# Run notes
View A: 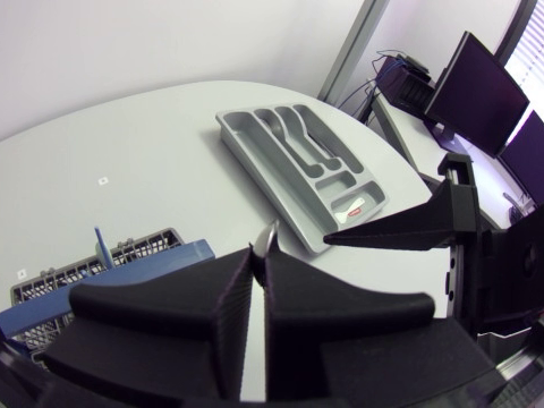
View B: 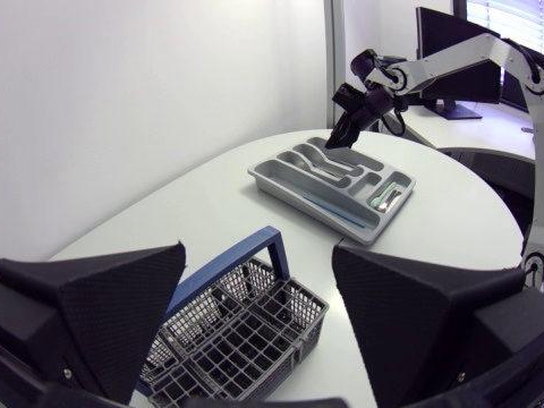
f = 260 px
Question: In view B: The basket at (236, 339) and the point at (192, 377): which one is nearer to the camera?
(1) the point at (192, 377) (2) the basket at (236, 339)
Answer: 1

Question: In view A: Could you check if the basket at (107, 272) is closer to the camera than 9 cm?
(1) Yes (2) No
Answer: 2

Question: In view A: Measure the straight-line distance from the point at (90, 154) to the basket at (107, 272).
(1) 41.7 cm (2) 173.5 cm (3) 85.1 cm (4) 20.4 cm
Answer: 1

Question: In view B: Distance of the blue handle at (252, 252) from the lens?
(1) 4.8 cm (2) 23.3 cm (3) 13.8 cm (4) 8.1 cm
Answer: 2

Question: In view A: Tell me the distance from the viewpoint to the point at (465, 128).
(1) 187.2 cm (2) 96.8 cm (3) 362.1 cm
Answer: 2

